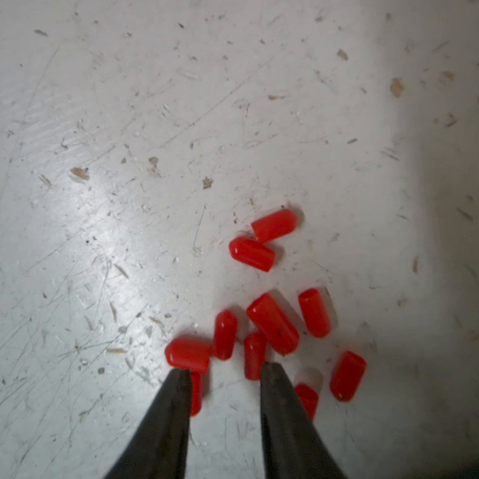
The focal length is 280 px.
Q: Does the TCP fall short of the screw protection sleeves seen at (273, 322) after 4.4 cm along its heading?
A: No.
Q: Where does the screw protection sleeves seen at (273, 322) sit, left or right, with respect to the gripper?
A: Right.
